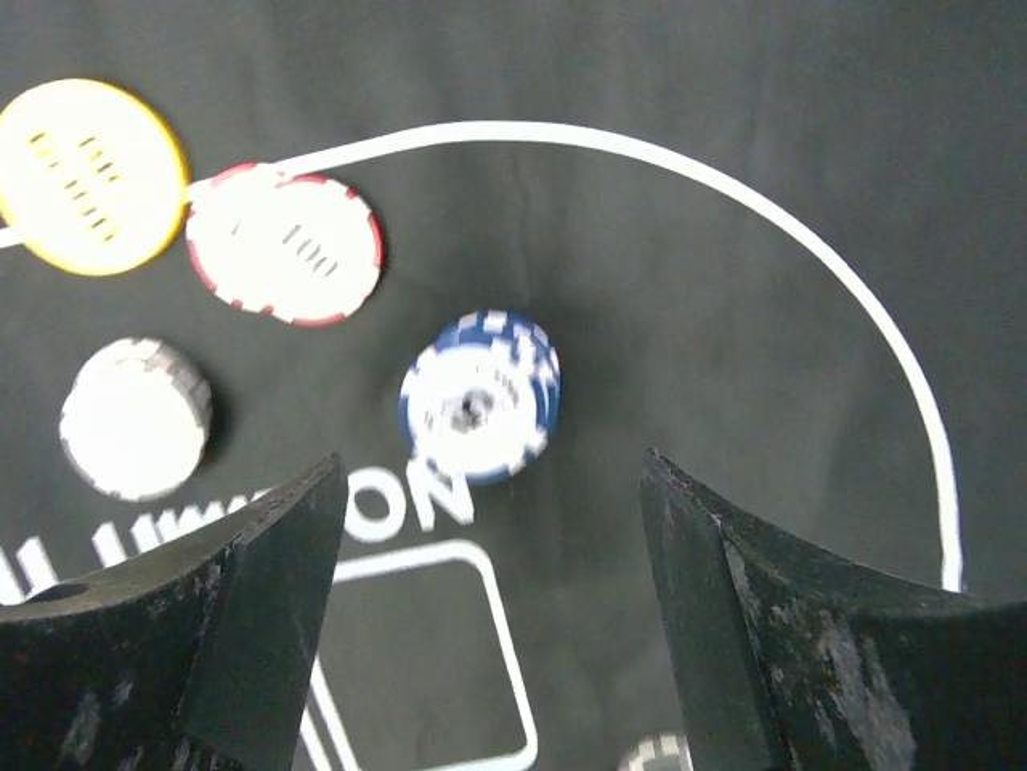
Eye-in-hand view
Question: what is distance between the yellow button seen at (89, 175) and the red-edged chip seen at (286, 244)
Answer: 57 mm

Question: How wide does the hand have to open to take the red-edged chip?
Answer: 35 mm

